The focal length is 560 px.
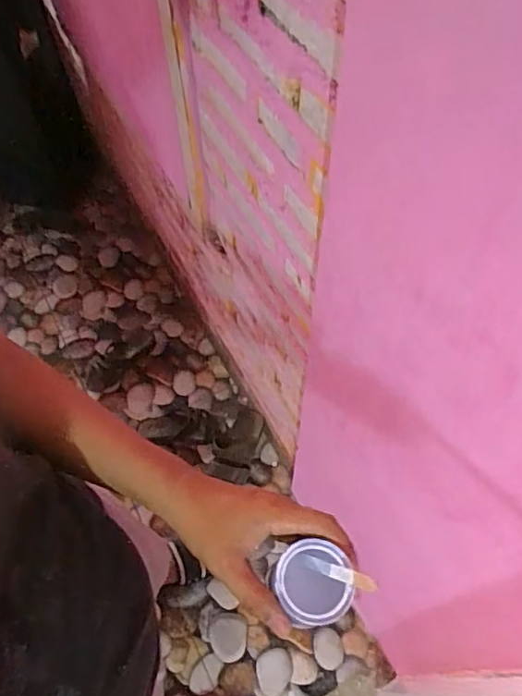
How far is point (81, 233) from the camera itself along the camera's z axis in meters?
2.05

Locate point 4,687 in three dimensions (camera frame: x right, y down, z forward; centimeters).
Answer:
(-14.0, 18.4, 29.1)

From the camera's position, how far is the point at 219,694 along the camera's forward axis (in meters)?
1.20

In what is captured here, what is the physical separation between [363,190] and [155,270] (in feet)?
4.64

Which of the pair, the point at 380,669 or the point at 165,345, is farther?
the point at 165,345

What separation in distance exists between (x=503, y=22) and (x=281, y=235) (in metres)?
0.47

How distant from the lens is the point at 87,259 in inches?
77.42

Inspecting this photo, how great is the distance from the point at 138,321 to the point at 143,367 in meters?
0.18

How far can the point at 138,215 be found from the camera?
1.99 metres

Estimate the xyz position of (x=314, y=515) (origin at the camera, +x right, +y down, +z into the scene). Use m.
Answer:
(0.040, 0.125, 0.410)

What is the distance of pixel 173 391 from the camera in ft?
5.43

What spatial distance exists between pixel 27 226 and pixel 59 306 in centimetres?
43.4

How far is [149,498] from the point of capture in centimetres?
42.9

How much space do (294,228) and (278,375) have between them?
494mm

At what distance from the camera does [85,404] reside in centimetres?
46.1

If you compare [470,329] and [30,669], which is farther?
[470,329]

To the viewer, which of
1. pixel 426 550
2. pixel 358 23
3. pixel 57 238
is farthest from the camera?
pixel 57 238

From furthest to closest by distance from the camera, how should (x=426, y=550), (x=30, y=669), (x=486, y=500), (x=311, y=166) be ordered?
(x=426, y=550) > (x=311, y=166) > (x=486, y=500) > (x=30, y=669)

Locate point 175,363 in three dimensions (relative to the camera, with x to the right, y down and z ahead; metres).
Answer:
(-0.263, 0.048, 1.689)

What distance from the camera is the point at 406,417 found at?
63.6 cm

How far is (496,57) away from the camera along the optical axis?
0.39 meters

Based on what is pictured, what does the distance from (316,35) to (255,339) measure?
771 millimetres

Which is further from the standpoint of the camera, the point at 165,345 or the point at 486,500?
the point at 165,345
